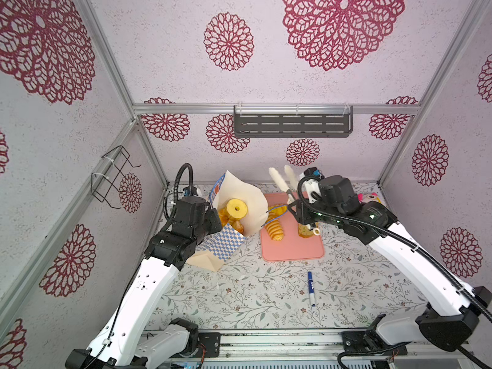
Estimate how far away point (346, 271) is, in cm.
91.9
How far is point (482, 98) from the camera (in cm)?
71.0
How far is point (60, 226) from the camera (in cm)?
61.2
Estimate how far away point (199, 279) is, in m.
0.90
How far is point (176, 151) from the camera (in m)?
1.12
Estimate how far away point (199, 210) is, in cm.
53.9
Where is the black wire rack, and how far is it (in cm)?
(113, 163), 80.1 cm
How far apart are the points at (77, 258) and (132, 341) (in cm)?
44.9
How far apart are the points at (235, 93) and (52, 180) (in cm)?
66.3
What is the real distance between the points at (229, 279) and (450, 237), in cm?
83.7
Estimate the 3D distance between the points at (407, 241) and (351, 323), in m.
0.50
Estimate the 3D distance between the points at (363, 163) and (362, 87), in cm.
40.4
